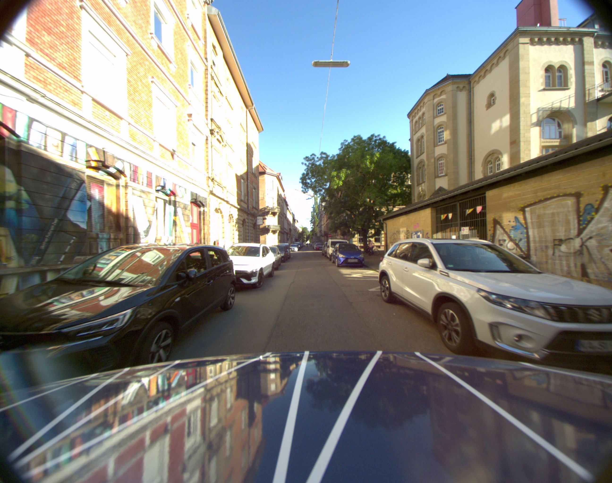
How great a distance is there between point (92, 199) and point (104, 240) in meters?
1.23

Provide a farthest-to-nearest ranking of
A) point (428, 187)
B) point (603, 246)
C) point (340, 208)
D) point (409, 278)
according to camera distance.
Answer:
point (340, 208), point (428, 187), point (603, 246), point (409, 278)

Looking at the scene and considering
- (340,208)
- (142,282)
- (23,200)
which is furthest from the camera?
(340,208)

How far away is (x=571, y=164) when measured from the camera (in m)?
5.00

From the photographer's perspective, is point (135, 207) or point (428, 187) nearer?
point (135, 207)

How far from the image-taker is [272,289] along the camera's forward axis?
8.04 m

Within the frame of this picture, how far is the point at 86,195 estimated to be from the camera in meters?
6.01

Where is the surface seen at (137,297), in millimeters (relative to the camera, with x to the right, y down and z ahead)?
(-2135, 676, 2701)

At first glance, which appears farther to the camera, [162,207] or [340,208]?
[340,208]

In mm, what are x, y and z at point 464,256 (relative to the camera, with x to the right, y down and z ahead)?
(2726, 223, 3724)

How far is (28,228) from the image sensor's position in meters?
4.55

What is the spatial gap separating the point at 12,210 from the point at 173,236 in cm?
522

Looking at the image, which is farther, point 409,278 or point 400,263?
point 400,263

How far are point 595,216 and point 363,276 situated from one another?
722cm

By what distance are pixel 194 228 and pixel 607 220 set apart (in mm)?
14553

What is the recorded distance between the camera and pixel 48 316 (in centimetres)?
220

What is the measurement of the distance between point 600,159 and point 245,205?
1981 centimetres

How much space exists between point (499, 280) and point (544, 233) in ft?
14.9

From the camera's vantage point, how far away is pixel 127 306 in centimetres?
248

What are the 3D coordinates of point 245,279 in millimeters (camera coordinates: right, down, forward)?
(-2012, 1184, 7067)

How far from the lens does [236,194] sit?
17874mm

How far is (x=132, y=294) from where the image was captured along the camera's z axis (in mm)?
2748

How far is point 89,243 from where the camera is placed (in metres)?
5.90
